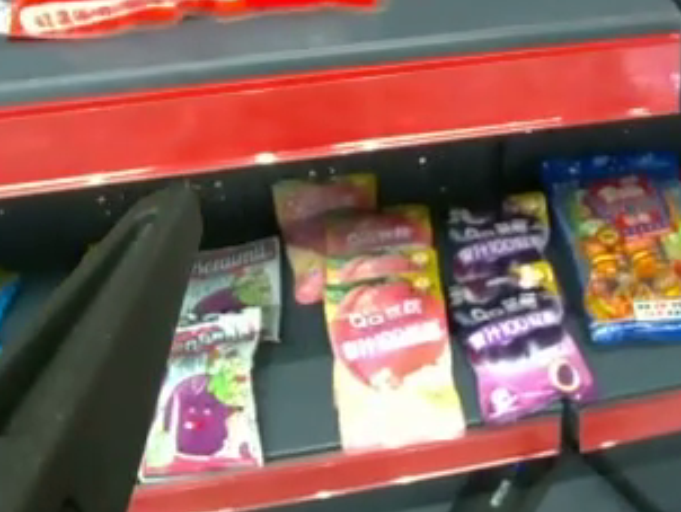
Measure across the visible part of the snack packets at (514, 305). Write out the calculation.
Physical span ≈ 11.4 cm
Edge pixels: (451, 323), (560, 293)
Span in the image = √((560 - 451)² + (323 - 293)²) = 113 px
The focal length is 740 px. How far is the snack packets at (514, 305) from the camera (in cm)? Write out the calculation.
Depth = focal length · physical span / span in the image = 740 · 11.4 / 113 = 74.7 cm
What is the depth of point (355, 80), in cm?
34.4
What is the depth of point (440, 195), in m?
0.834
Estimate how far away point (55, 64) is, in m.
0.341
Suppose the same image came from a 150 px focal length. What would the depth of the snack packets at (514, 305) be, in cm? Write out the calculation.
Depth = focal length · physical span / span in the image = 150 · 11.4 / 113 = 15.1 cm
